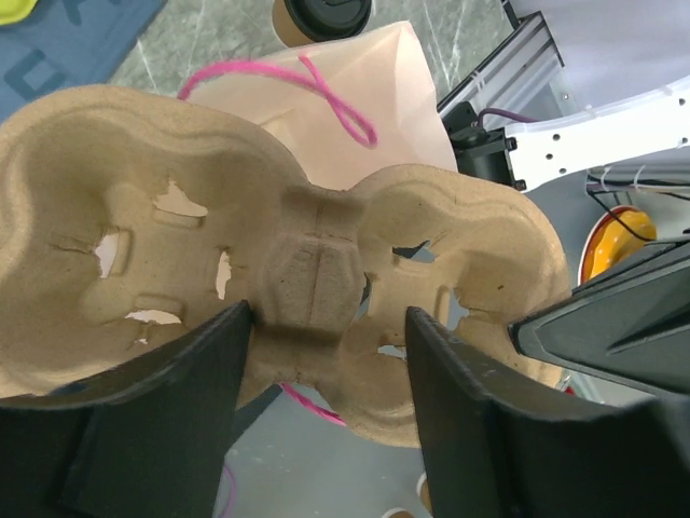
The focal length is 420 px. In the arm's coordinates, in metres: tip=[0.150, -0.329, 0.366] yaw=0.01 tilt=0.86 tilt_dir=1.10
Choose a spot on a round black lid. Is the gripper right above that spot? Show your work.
Round black lid: pixel (325, 21)
Spot straight below the gripper: (326, 311)
Error right in the picture ≈ 0.111 m
Error up in the picture ≈ 0.201 m
Picture right, in the arm's axes = (cos(yaw), sin(yaw)) = (cos(0.01), sin(0.01)) = (1.000, 0.010)
Picture up, in the arm's axes = (-sin(yaw), cos(yaw)) = (-0.010, 1.000)
Move = error right * picture right + error up * picture up = 0.111 * (1.000, 0.010) + 0.201 * (-0.010, 1.000) = (0.109, 0.202) m
Target = tip + move = (0.150, -0.329) + (0.109, 0.202) = (0.259, -0.127) m
Length of the move = sqrt(0.109^2 + 0.202^2) = 0.230 m
Lined up (within 0.02 m)? 0.230 >= 0.02, so no
